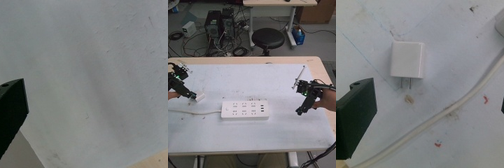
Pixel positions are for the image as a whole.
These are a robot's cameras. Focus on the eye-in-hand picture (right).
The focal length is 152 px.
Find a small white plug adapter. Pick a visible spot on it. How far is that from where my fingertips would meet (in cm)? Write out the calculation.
Where the fingertips would meet: pixel (439, 92), depth ≈ 11.2 cm
Small white plug adapter: pixel (408, 61), depth ≈ 20.6 cm
Forward = object depth - fingertip depth = 20.6 - 11.2 = 9.4 cm
Right of the fingertips ≈ -3.3 cm
Down from the fingertips ≈ -3.7 cm
Total distance = √(forward² + right² + down²) = √(9.4² + (-3.3)² + (-3.7)²) = 10.6 cm
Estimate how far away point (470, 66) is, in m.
0.224
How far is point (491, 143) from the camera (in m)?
0.217
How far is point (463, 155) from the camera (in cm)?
21.9
